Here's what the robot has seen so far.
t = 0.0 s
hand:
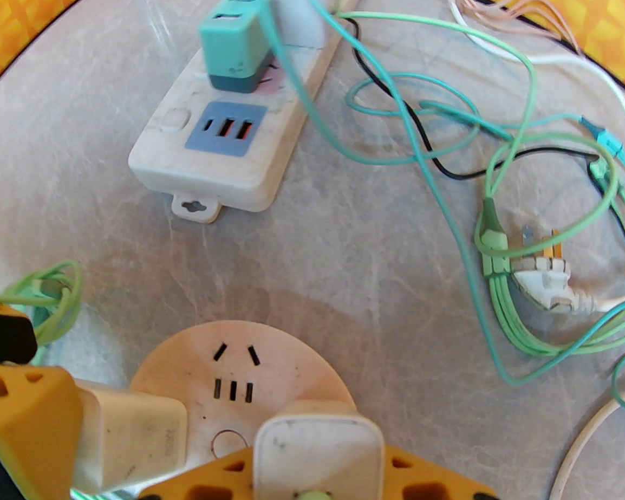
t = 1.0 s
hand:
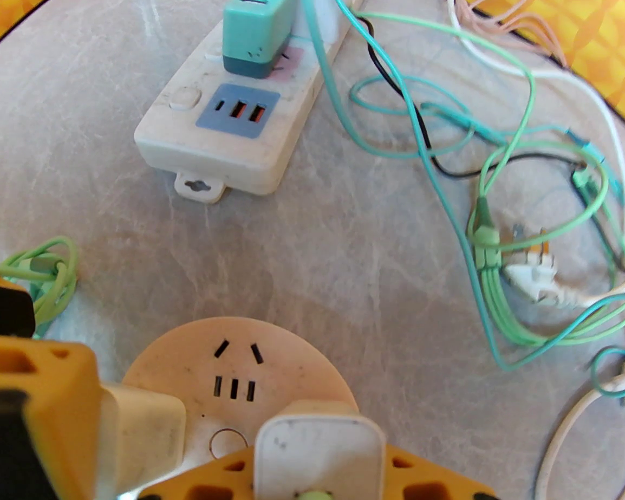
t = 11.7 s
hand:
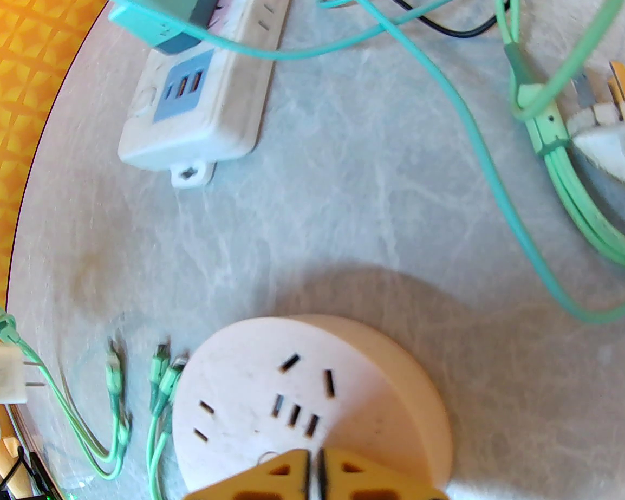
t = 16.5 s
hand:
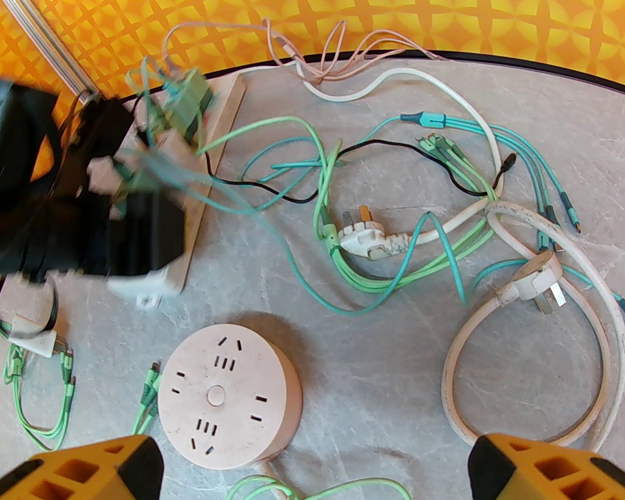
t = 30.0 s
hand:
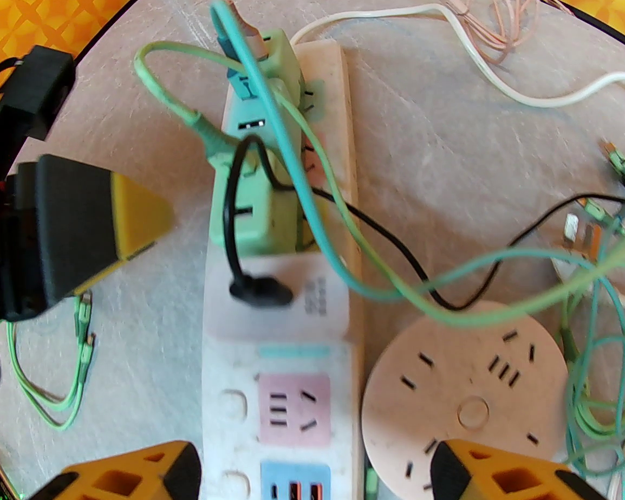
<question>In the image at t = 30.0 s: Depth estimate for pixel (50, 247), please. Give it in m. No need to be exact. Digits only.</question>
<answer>0.11</answer>
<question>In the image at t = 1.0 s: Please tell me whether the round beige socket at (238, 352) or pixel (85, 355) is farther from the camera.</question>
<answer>round beige socket at (238, 352)</answer>
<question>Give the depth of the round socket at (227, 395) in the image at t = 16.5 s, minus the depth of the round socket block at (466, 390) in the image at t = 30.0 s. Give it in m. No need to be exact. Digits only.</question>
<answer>0.07</answer>
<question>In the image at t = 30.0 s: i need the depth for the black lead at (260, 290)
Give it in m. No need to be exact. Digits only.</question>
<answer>0.15</answer>
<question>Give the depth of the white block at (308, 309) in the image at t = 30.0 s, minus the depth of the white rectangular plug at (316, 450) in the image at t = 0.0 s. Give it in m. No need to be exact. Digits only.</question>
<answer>0.10</answer>
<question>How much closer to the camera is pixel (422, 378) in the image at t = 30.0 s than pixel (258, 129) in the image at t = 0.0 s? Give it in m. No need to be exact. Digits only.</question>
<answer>0.02</answer>
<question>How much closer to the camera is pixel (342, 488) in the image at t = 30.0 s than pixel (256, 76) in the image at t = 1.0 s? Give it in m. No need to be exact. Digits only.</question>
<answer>0.04</answer>
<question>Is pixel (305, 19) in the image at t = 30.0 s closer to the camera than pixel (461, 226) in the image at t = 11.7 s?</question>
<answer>no</answer>
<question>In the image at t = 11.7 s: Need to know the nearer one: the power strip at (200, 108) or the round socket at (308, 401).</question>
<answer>round socket</answer>
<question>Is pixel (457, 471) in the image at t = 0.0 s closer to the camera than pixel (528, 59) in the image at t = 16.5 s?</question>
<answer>yes</answer>
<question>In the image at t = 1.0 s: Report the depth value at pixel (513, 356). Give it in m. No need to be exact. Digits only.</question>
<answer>0.17</answer>
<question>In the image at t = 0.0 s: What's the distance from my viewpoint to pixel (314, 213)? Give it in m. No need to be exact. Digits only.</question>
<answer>0.18</answer>
